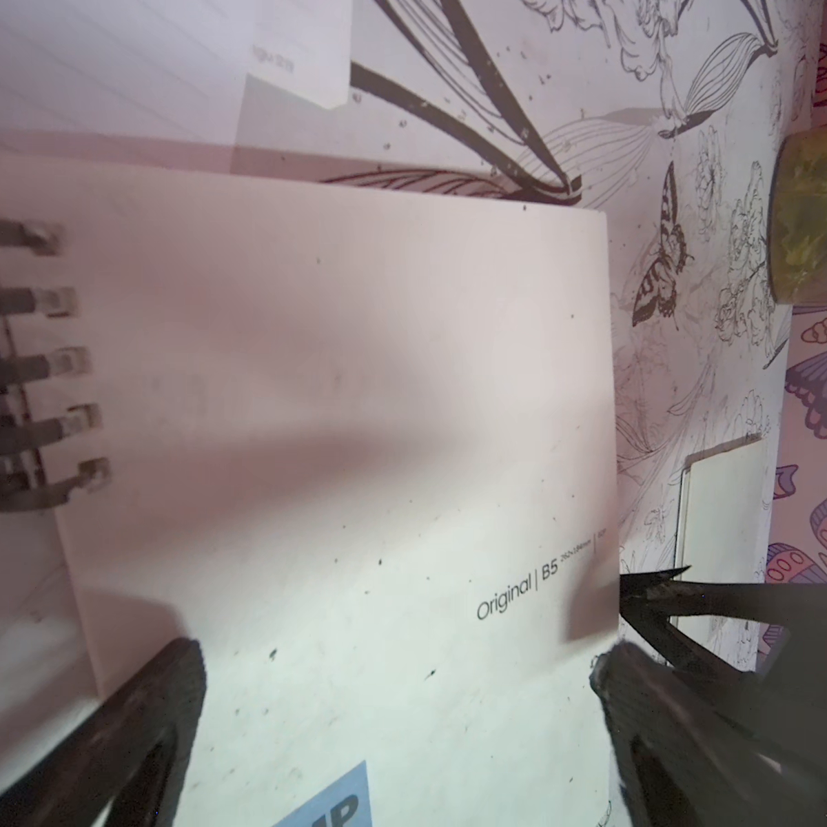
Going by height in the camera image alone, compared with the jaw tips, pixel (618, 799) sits lower.
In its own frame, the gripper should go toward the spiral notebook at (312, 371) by 2.2 cm left and 4.6 cm up.
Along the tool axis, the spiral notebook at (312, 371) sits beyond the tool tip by 3.6 cm.
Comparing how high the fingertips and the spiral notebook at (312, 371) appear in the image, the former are lower.
